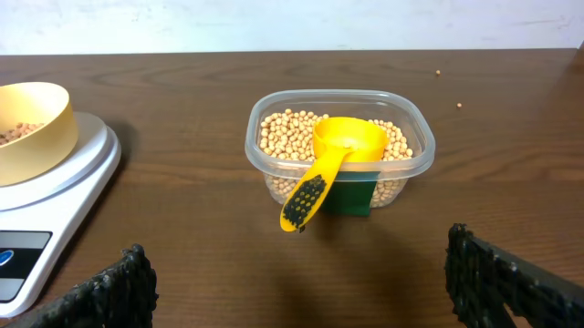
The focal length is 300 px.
- Is the fingertip distance to the bowl at <35, 104> shorter than 0.2 meters?
= no
- Are my finger tips less than 0.1 meters off from the yellow scoop?
= no
- How far should you strafe to line up with the white digital kitchen scale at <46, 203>, in m?
= left: 0.219
- Need depth of the white digital kitchen scale from the camera. Give it in m. Just the number.
= 0.263
